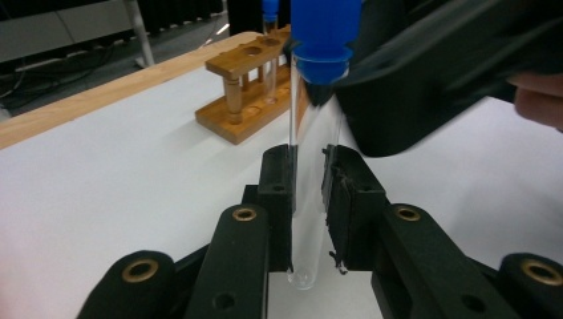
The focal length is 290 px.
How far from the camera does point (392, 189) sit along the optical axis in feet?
0.905

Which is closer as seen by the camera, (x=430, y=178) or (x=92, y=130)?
(x=430, y=178)

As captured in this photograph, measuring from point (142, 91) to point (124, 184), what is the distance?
0.696ft

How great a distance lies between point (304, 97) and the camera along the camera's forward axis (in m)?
0.066

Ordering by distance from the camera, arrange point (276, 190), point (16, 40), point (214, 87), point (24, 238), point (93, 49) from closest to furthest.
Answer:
point (276, 190)
point (24, 238)
point (214, 87)
point (16, 40)
point (93, 49)

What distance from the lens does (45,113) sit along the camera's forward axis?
382mm

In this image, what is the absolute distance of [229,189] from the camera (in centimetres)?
27.0

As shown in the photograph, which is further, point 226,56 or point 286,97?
point 286,97

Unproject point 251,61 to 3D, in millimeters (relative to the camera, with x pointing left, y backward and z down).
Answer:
(29, -275, -94)

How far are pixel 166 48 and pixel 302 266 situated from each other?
2253 mm

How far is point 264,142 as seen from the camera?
0.321 metres

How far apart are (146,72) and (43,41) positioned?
1.316 metres

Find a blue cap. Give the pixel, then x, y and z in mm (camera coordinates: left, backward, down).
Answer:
(324, 33), at (-8, -56, -25)

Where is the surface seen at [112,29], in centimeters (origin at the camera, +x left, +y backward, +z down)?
(91.1, -153.8, -70.0)

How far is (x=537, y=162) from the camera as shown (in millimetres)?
310

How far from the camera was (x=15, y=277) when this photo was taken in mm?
204

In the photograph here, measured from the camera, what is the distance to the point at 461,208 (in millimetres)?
262

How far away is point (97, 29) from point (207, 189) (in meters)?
1.662
